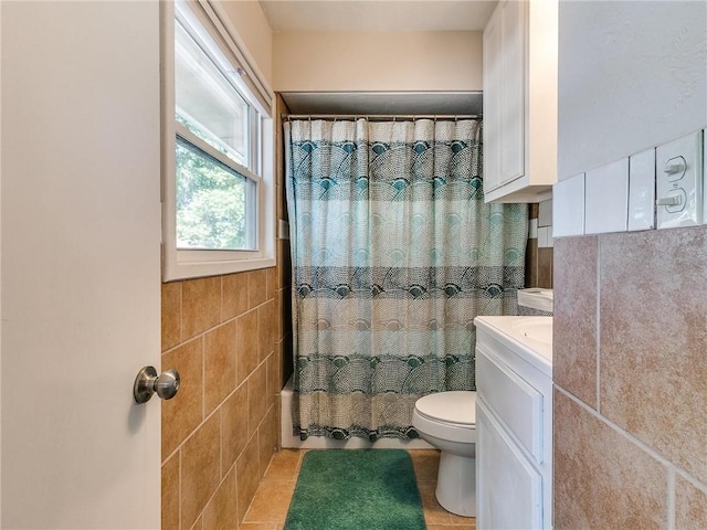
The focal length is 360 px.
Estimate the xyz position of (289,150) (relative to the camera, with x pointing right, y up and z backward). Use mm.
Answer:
(-371, 668, -2111)

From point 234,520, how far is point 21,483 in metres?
1.33

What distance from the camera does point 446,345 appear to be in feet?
7.12

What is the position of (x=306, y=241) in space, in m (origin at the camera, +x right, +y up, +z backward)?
(-0.28, 0.14, -2.13)

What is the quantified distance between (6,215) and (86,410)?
0.27m

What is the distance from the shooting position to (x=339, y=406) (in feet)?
7.00

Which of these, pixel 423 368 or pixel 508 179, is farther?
pixel 423 368

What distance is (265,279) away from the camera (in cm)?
185

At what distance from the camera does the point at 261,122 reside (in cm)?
195

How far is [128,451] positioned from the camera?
59 centimetres

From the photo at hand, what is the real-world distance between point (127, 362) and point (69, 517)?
204 millimetres

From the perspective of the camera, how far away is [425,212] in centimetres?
213

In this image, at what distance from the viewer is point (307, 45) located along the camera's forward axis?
6.61ft

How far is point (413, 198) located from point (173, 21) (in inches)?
57.2

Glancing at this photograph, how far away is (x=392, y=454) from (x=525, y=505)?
1.39 meters

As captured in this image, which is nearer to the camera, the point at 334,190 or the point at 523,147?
the point at 523,147

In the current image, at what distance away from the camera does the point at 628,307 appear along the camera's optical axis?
45 cm

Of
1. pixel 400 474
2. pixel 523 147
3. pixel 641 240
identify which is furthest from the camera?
pixel 400 474

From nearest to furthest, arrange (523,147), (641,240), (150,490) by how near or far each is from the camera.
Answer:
(641,240), (150,490), (523,147)

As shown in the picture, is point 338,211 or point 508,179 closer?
point 508,179

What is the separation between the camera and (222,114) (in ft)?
5.11

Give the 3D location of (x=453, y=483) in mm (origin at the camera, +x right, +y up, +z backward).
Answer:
(455, -993, -1645)

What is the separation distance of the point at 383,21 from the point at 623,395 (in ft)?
6.78
